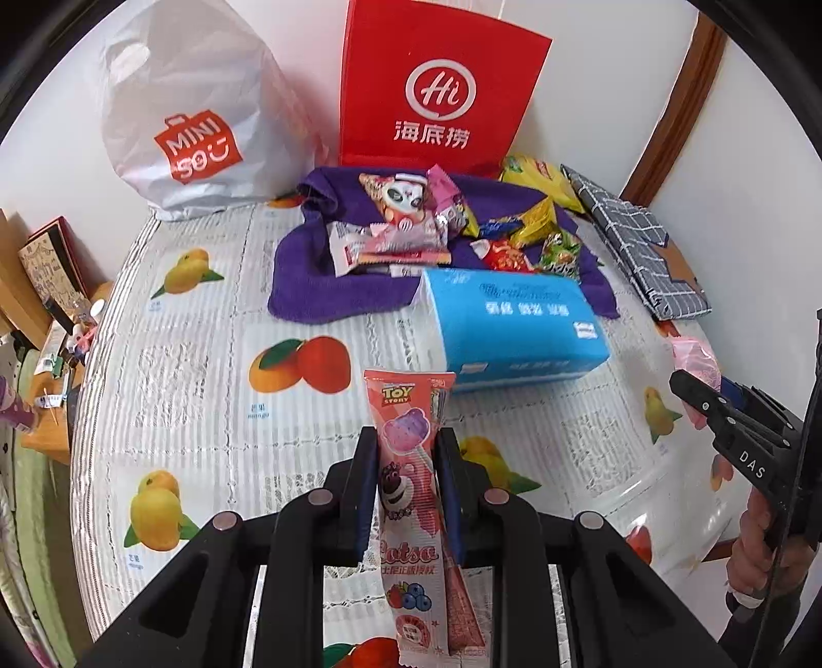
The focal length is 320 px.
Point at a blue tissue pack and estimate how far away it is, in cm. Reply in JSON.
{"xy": [508, 323], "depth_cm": 22.1}
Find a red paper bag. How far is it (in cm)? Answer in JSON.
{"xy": [437, 92], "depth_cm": 27.4}
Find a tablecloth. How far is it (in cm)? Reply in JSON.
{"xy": [195, 359], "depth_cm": 22.8}
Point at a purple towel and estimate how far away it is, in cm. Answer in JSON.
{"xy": [307, 277], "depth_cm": 24.2}
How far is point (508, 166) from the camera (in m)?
0.404
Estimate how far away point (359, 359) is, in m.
0.255
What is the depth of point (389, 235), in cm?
24.9
